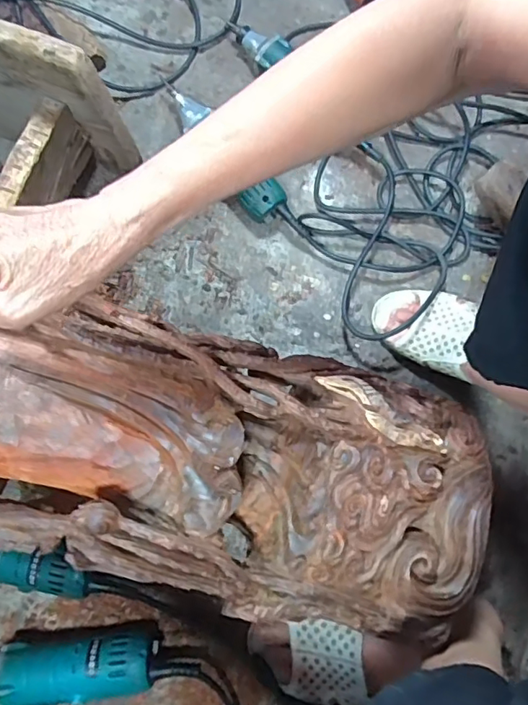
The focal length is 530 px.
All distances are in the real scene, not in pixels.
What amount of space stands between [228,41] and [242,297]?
0.36 meters

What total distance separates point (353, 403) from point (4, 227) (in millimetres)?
278

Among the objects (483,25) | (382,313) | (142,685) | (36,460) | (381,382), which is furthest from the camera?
(382,313)

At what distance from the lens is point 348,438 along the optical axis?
1.357 ft

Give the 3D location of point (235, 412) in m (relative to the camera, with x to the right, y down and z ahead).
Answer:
(-0.022, 0.044, 0.414)

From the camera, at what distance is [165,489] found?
402 millimetres

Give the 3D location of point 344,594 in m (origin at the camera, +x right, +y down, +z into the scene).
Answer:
(0.061, 0.179, 0.419)

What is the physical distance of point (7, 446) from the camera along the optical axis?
0.39 meters

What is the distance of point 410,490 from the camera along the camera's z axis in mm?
417

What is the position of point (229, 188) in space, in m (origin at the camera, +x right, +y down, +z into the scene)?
(-0.019, -0.091, 0.288)

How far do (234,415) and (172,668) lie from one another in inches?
11.93

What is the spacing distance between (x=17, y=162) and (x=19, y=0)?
13.30 inches

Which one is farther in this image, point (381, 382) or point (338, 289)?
point (338, 289)

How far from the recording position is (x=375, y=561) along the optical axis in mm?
409

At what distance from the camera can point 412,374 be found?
0.62 meters

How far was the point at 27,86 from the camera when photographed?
0.50 meters

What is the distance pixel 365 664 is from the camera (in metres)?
0.53

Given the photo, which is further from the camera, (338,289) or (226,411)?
(338,289)

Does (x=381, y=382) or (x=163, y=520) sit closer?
(x=163, y=520)

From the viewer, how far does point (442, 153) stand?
25.87 inches

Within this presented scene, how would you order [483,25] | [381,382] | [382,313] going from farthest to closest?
[382,313], [381,382], [483,25]

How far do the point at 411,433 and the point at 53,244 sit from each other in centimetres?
29.8

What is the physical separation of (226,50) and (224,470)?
22.69 inches
